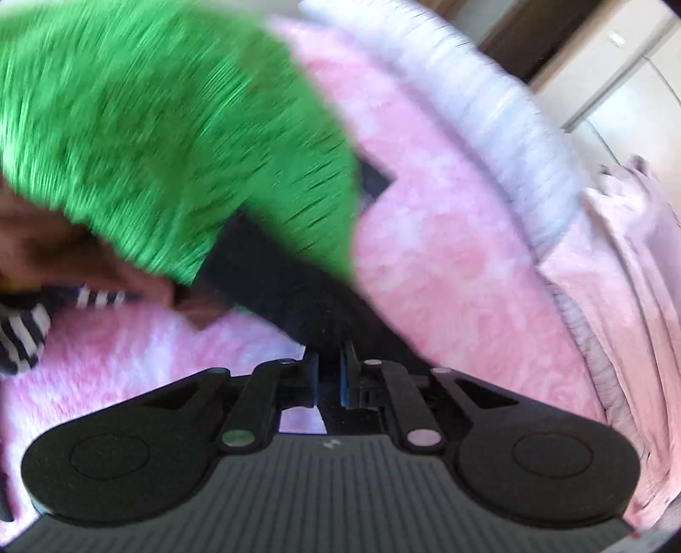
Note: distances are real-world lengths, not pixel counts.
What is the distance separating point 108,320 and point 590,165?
6.834ft

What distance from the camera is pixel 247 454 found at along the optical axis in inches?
2.27

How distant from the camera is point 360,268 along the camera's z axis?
0.268 meters

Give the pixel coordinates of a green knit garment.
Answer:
(170, 128)

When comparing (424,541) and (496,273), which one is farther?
(496,273)

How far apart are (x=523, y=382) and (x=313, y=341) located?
327mm

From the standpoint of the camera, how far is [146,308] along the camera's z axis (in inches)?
6.61

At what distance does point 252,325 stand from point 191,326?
0.040m

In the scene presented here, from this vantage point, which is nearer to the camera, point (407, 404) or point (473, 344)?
point (407, 404)

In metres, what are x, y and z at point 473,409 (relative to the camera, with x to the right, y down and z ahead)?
(0.036, 0.034, 0.070)

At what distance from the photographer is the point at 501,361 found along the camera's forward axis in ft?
1.076

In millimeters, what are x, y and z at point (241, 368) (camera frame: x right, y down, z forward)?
(-55, 56, 184)

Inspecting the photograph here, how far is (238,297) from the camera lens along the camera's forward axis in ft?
0.529

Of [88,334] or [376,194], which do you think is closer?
[88,334]

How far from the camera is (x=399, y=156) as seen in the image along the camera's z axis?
0.368m

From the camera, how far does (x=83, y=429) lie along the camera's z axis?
5.1cm

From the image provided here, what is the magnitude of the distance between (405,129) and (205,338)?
1.222ft

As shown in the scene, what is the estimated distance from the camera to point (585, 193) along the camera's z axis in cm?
35.0
